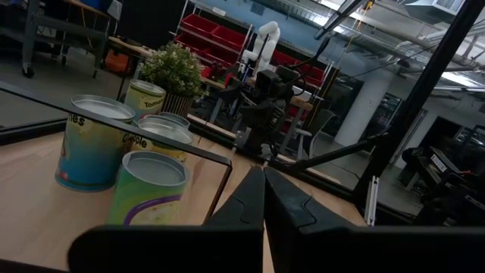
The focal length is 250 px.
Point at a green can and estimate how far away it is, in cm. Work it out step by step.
Position in the image: (145, 95)
Endpoints: (126, 97), (160, 108)
Apparent size = √((160 - 126)² + (108 - 97)²) = 36 px
Actual size ≈ 6.4 cm
Distance from the camera = focal length × actual size / apparent size = 250 × 6.4 / 36 = 44.4 cm
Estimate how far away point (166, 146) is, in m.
0.269
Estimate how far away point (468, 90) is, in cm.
434.9
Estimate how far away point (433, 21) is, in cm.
376.8
